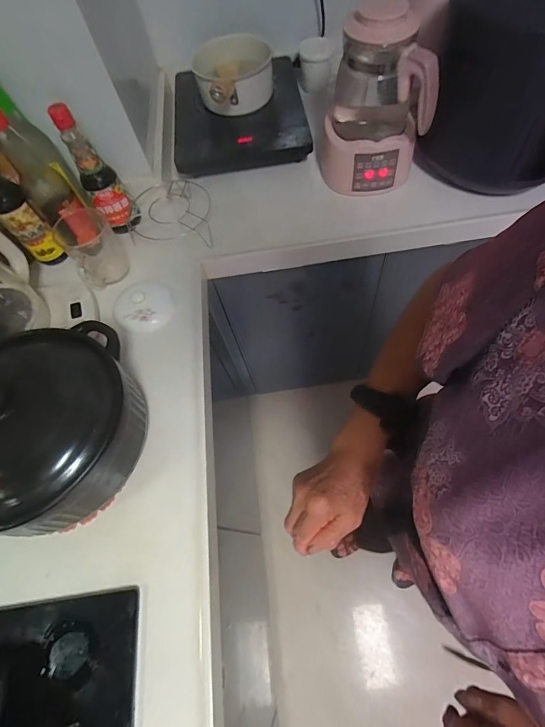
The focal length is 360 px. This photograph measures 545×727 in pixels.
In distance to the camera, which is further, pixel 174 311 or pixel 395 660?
pixel 395 660

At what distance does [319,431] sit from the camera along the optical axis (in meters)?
1.26

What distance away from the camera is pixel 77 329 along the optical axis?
0.50 metres

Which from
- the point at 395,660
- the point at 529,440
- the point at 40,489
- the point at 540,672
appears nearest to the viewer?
the point at 529,440

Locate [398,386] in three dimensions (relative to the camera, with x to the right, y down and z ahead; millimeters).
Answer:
(133, 24, 372)

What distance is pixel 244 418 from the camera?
1.27 meters

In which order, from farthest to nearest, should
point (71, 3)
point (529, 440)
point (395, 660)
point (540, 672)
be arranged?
point (395, 660) > point (71, 3) > point (540, 672) > point (529, 440)

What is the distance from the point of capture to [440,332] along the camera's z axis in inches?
11.06

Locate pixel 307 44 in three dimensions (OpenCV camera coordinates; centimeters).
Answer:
(8.1, -70.2, 79.3)

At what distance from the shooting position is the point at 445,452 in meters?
0.24

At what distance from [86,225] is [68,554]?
519 millimetres

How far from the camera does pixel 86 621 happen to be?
438 millimetres

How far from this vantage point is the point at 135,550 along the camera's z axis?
0.47 metres

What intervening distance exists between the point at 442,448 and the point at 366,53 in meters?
0.61

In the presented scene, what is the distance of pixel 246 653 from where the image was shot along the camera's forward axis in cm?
103.0

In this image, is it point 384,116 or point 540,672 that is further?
point 384,116

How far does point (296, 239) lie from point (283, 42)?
2.788 feet

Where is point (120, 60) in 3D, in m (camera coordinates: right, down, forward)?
(-0.355, -0.715, 0.875)

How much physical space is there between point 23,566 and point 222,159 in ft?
2.52

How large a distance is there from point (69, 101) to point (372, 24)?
49.0 centimetres

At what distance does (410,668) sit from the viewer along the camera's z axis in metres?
0.97

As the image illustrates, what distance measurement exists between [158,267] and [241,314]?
0.24 meters

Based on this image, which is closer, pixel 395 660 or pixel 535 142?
pixel 535 142
